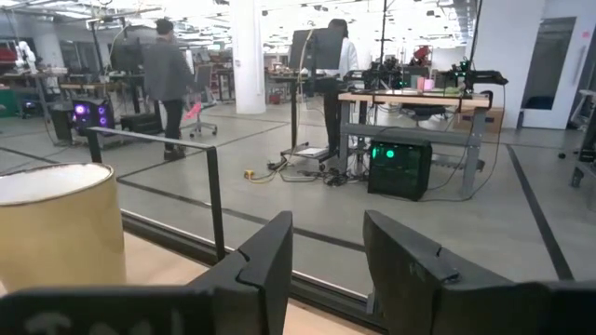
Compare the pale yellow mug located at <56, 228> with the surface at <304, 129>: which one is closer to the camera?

The pale yellow mug located at <56, 228>.

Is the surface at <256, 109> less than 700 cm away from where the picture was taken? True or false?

True.

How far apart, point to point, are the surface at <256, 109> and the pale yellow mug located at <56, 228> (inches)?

207.0 in.

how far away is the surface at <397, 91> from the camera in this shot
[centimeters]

259.6 cm.

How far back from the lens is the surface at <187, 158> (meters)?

3.793 m.

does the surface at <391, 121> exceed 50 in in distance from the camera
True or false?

True.

